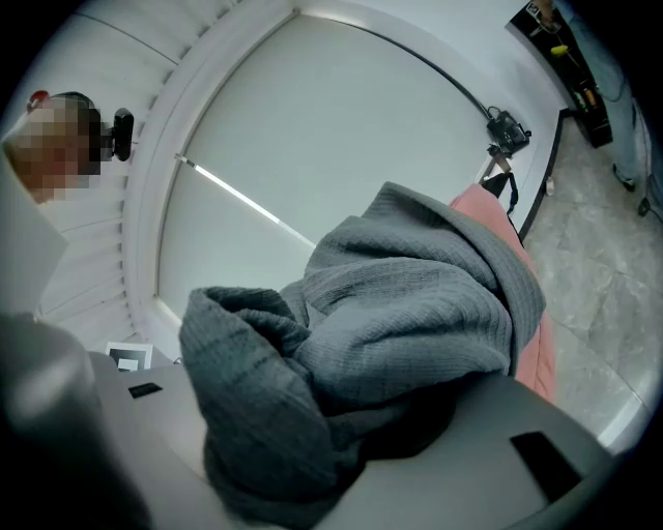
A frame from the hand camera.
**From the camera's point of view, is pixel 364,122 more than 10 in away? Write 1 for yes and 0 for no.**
1

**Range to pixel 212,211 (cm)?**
The camera is separated from pixel 212,211 by 97.2 cm.

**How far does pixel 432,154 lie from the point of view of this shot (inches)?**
Along the camera's viewing axis, pixel 432,154 is 30.4 in out.

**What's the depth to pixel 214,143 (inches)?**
Along the camera's viewing axis, pixel 214,143 is 31.9 in out.

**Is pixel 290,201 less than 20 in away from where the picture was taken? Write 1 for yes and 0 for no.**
0

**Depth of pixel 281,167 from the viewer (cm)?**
The distance between the lens and pixel 281,167 is 86.1 cm.

